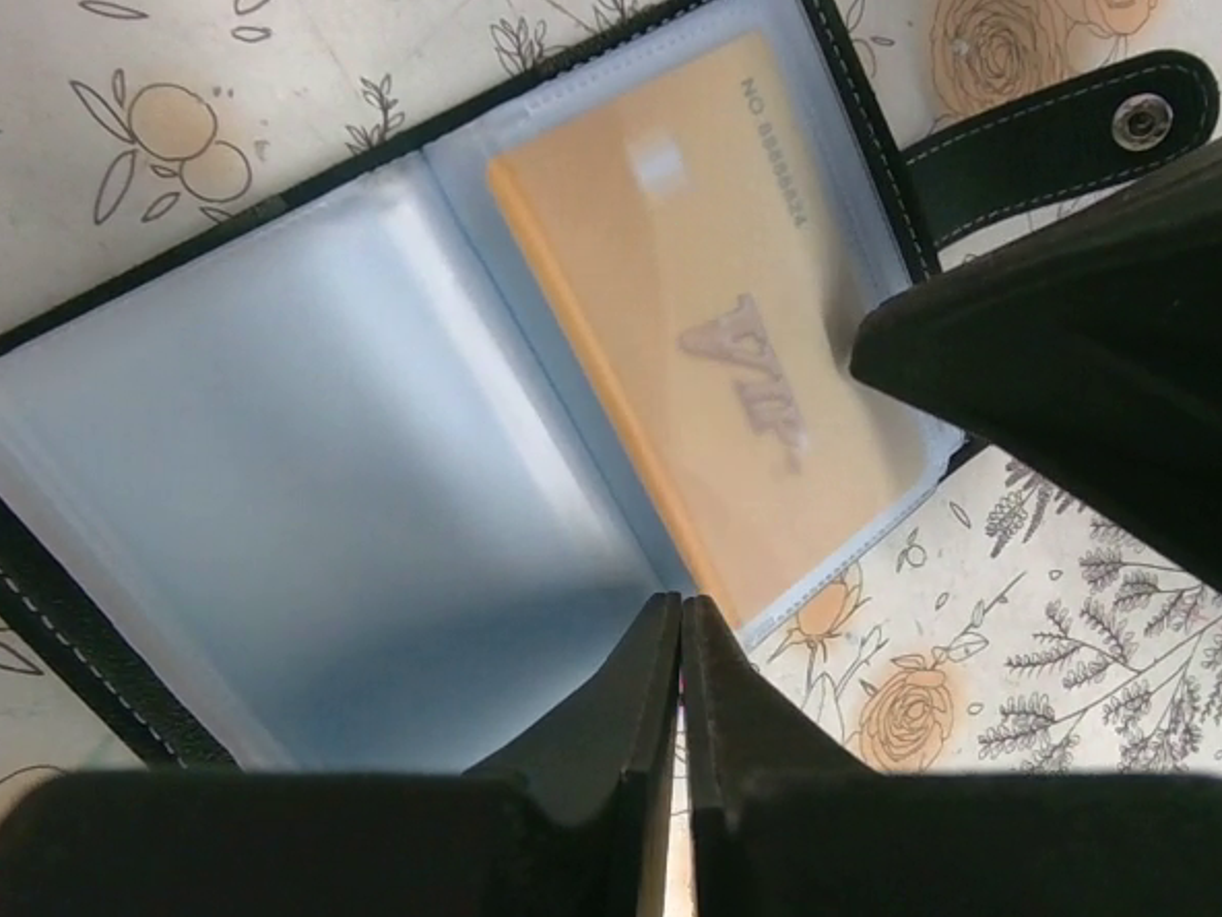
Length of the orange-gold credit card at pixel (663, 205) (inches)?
I make the orange-gold credit card at pixel (663, 205) about 3.3 inches.
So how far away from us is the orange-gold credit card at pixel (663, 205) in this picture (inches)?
Maybe 5.4 inches.
